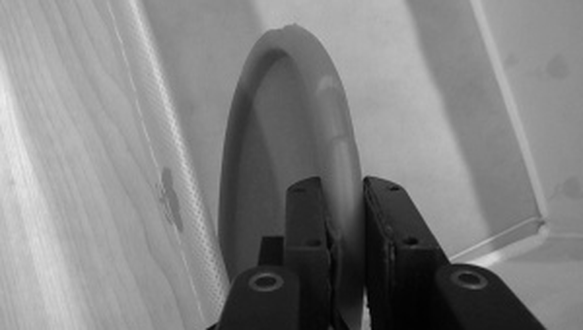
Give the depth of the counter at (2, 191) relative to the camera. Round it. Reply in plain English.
I'd say 27 centimeters.
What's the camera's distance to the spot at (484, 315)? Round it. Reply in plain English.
6 centimeters or so.
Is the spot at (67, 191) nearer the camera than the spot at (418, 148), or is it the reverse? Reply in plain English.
Should be the spot at (67, 191).
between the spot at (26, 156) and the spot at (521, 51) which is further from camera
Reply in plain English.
The spot at (521, 51) is the more distant one.
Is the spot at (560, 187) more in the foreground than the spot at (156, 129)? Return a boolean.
False
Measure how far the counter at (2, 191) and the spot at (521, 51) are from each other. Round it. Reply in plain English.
Roughly 38 centimeters.
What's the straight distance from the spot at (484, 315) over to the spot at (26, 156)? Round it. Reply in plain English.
About 30 centimeters apart.
